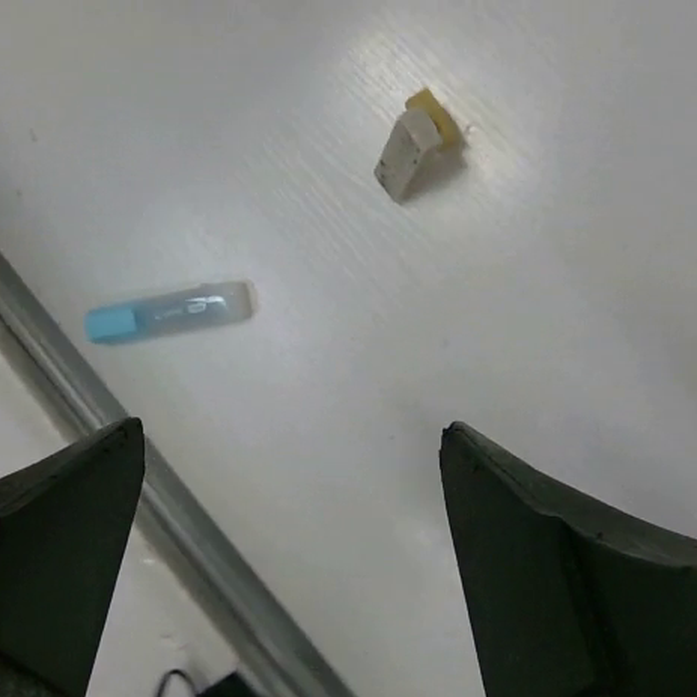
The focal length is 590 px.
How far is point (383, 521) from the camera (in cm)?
34.7
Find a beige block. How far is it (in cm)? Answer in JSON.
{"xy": [417, 146], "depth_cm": 25.8}
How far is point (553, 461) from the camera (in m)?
0.305
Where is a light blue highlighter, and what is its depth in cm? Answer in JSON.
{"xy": [169, 312], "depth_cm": 36.4}
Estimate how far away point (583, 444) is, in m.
0.298
